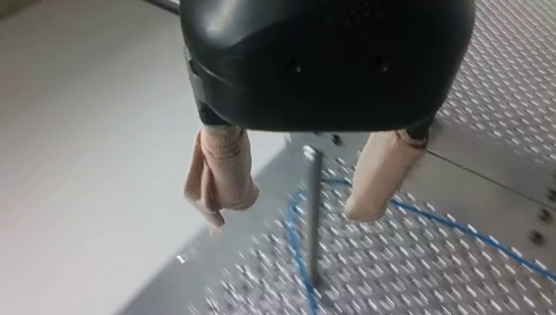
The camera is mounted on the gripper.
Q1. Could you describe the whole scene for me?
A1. The view looks past a dark, rounded gripper body whose two fingers are covered in tan wrapping, with a loose flap on the left one. Beyond them is a shiny metal surface with a raised or perforated pattern, a thin upright metal rod and a blue cable running across it. A plain, pale area fills the left side of the picture.

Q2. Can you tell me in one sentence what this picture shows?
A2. A black robot gripper with two fingers wrapped in tan, fabric-like material hangs above a metal surface with a textured pattern, an upright metal rod and a blue cable.

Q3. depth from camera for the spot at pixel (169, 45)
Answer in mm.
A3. 604

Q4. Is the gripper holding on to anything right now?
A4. No, it looks empty.

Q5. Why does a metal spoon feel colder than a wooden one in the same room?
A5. Metal conducts heat away from your hand faster than wood does.

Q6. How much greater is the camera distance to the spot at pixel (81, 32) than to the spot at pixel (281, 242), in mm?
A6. 264

